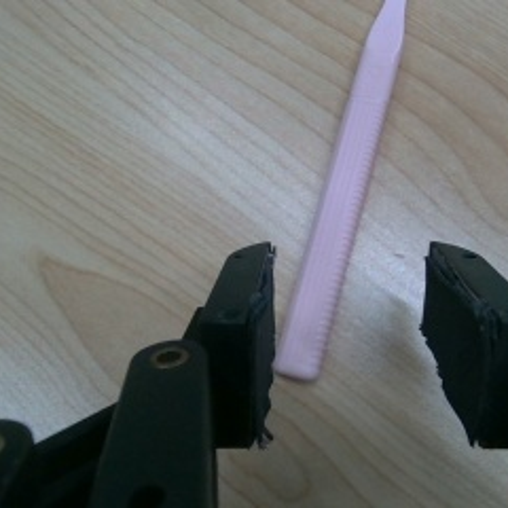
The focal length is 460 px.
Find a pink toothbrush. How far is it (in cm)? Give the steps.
Location: (318, 288)
Edge pixels: (327, 184), (364, 193)
Size in pixels = √((364 − 327)² + (193 − 184)²) = 38 px
Actual size ≈ 1.2 cm
Depth = focal length × actual size ÷ size in pixels = 460 × 1.2 ÷ 38 = 14.5 cm
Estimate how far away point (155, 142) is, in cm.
15.0
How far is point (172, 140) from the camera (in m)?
0.150
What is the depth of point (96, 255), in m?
0.140
